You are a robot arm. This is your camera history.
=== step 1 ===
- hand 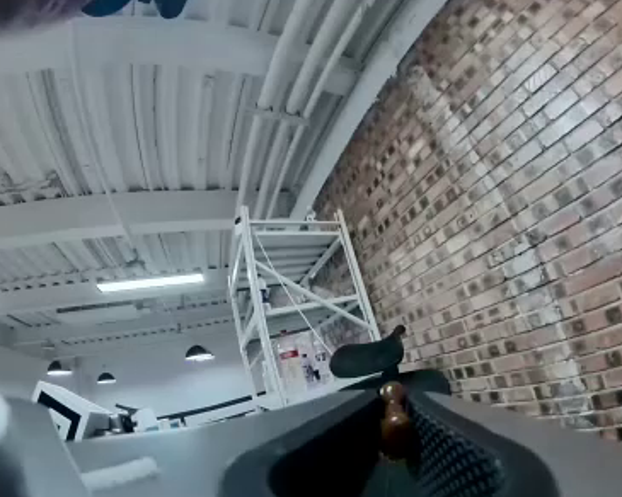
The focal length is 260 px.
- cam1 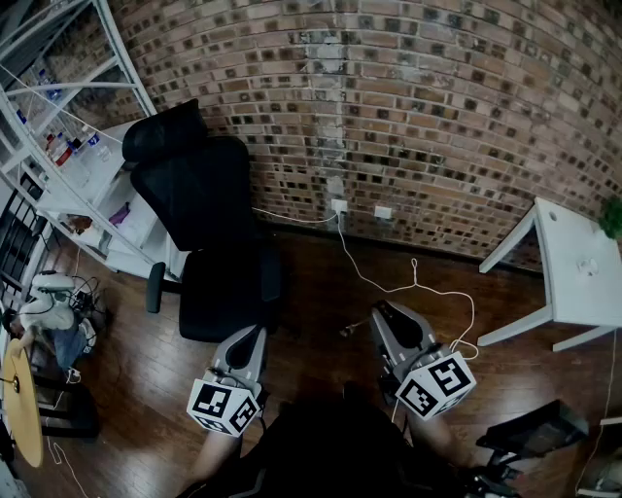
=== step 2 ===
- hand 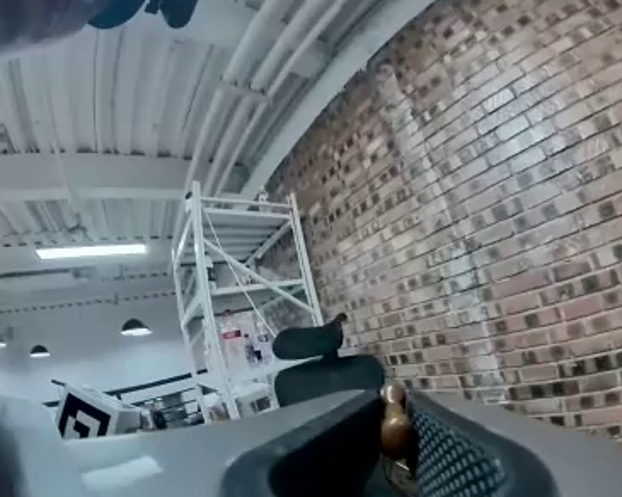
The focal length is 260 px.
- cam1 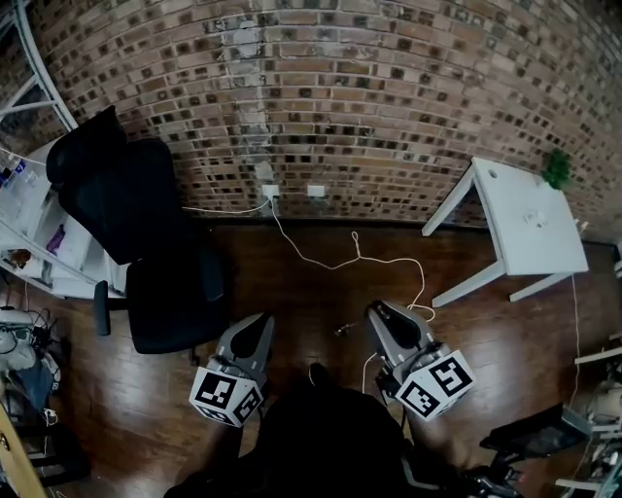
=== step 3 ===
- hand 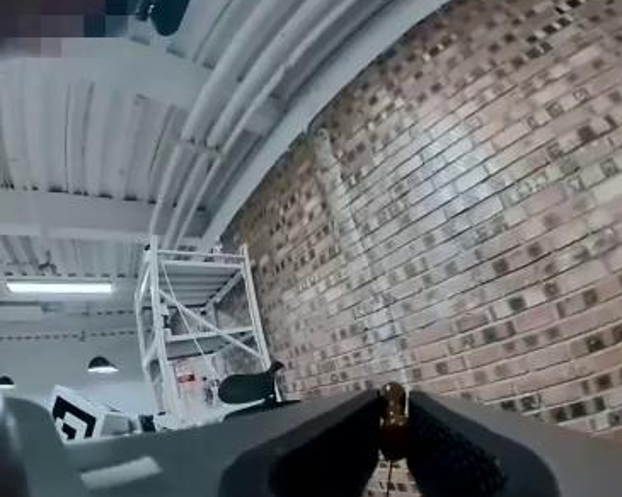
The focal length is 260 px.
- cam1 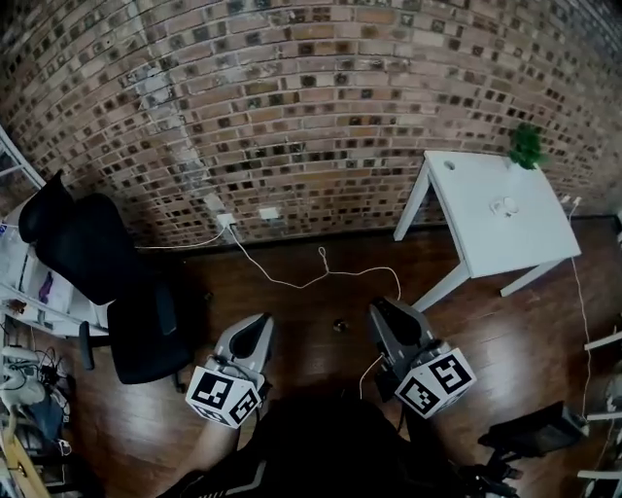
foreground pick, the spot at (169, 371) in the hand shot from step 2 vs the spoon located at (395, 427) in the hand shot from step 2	spoon located at (395, 427) in the hand shot from step 2
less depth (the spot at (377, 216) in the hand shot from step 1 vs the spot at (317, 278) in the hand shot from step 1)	spot at (377, 216) in the hand shot from step 1
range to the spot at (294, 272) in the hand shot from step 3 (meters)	1.42
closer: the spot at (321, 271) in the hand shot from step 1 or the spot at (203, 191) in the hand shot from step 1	spot at (321, 271) in the hand shot from step 1
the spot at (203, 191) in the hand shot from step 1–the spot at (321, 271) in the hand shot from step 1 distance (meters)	1.54
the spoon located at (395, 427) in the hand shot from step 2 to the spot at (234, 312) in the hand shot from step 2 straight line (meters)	1.55
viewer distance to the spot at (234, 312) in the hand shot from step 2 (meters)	1.53
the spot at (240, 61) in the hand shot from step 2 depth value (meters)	1.31
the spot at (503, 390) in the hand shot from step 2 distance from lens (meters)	0.62
